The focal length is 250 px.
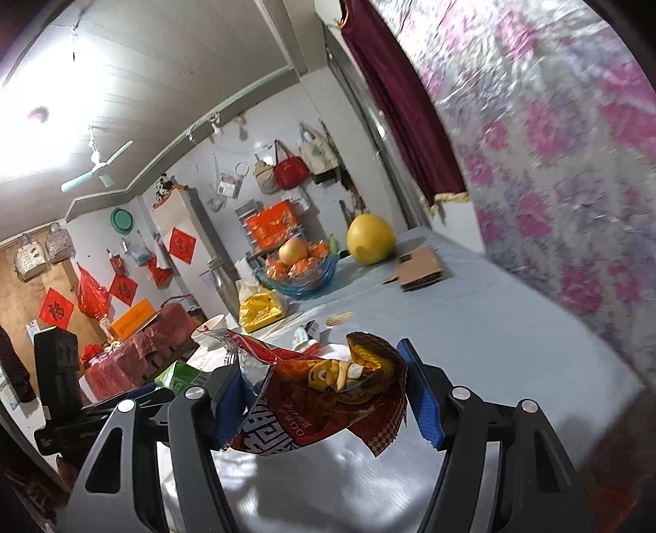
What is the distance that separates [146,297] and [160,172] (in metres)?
1.525

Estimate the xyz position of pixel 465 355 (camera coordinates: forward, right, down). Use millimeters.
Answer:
(247, 151, 86)

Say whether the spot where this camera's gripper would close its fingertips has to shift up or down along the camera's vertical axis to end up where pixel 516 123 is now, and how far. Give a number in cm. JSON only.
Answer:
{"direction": "up", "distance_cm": 31.8}

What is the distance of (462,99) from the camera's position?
40.6 centimetres

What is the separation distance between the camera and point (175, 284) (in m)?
2.836

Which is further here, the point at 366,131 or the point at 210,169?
the point at 210,169

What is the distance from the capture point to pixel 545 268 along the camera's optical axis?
0.390 metres

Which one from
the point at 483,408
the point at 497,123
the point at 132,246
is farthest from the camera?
the point at 132,246

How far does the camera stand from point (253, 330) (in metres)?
0.622

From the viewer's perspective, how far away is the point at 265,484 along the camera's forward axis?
0.194 meters

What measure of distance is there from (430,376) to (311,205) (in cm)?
259.2

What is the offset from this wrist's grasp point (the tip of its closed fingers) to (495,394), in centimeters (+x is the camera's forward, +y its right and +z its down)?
(5.0, 15.2, 7.0)

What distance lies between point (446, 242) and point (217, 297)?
258.9cm

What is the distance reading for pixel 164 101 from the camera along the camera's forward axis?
1.283m

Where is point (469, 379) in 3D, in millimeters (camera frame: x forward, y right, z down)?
(214, 141, 101)

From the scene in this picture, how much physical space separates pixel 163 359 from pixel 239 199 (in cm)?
180.0

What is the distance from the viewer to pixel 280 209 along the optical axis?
87.79 inches

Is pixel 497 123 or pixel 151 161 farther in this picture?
pixel 151 161

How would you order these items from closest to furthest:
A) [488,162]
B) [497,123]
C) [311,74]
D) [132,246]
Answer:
[497,123] → [488,162] → [311,74] → [132,246]

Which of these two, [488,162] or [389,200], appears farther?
[389,200]

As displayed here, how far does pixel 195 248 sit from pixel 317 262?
2284 mm

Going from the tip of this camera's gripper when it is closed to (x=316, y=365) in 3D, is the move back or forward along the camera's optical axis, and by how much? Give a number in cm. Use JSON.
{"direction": "back", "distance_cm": 2.5}

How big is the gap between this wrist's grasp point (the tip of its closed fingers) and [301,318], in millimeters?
440

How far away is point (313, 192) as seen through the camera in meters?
2.492

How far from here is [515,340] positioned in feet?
0.717

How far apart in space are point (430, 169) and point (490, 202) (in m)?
0.509

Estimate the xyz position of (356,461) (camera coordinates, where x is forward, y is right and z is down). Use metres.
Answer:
(0.190, 0.024, 0.170)
